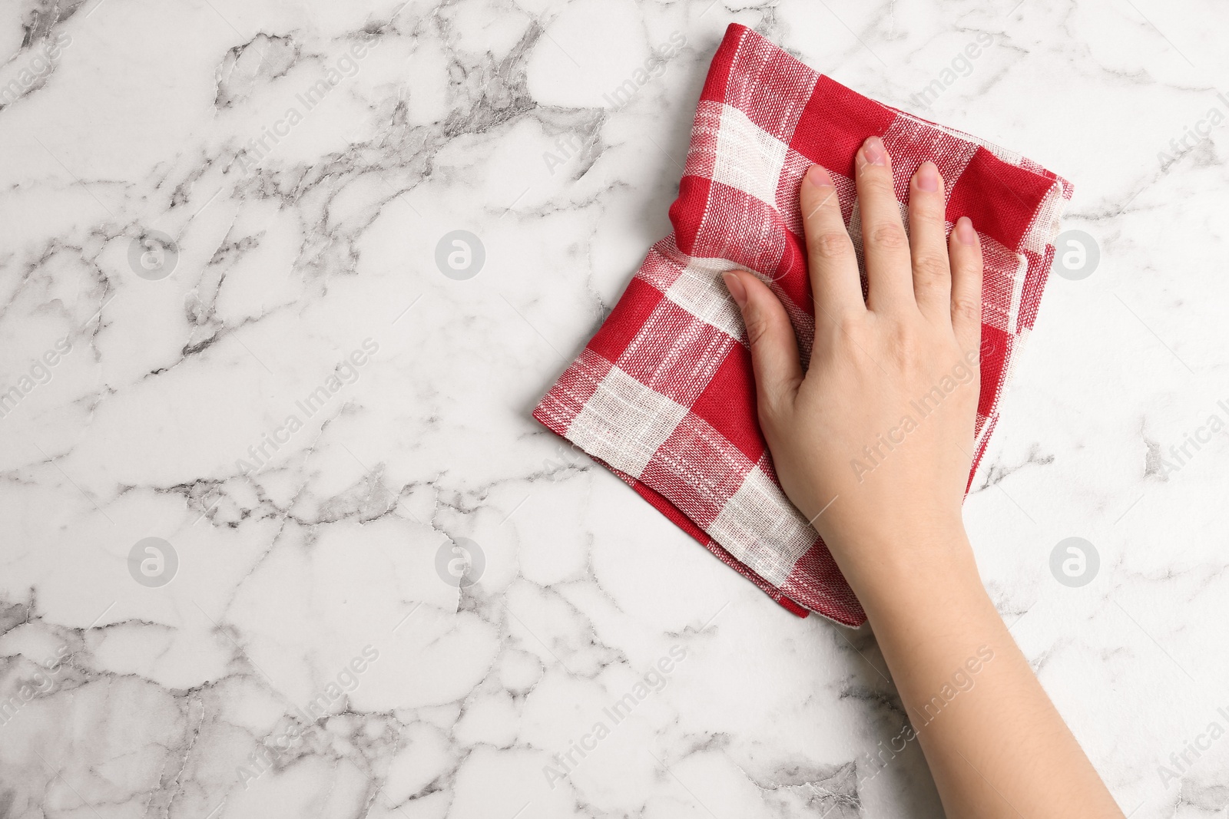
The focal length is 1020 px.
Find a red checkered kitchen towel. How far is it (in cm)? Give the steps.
Location: (696, 325)
Opposite edges: (657, 506), (892, 108)
Size in the image = √((892 − 657)² + (506 − 108)²) = 462 px
Physical size ≈ 17.5 cm
Distance from the camera = focal length × physical size ÷ size in the image = 1020 × 17.5 ÷ 462 = 38.6 cm
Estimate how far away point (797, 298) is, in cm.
38.3
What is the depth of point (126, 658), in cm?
39.6
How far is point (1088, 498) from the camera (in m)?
0.410
